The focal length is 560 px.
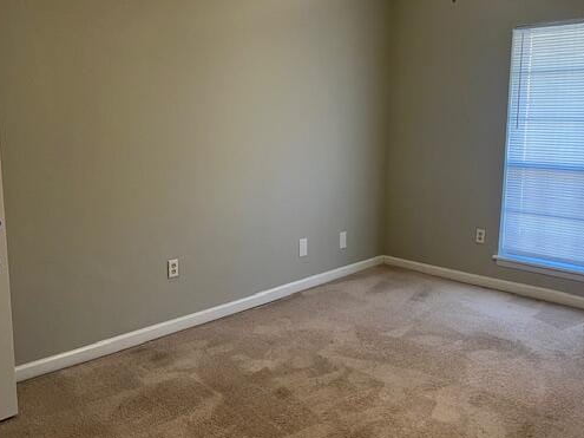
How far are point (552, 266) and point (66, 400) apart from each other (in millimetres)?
3305

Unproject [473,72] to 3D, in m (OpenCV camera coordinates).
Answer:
(1.40, -1.13, 4.24)

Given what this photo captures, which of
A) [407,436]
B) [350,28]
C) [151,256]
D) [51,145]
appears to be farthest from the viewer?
[350,28]

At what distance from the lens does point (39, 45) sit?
271cm

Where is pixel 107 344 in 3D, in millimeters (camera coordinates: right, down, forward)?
(-1026, 696, 3178)

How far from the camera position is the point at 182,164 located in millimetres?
3375

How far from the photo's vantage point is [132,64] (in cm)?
306

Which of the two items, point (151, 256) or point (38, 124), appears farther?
point (151, 256)

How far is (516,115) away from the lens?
162 inches

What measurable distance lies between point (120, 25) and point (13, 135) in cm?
81

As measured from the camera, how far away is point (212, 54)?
3417 mm

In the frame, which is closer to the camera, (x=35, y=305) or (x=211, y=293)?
(x=35, y=305)

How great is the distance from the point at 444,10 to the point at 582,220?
1.91 metres

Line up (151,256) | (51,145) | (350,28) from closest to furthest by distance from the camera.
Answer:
(51,145)
(151,256)
(350,28)

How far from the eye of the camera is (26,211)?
2784 mm

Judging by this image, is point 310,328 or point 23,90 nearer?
point 23,90

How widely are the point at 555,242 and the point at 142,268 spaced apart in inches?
115

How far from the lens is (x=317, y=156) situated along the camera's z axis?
4.22 metres

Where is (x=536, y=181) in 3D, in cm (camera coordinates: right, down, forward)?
(182, -28, 409)

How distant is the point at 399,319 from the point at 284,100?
1.69 meters

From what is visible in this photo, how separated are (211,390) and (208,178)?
52.3 inches

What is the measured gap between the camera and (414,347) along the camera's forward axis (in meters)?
3.27

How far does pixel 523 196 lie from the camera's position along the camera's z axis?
4.18 m
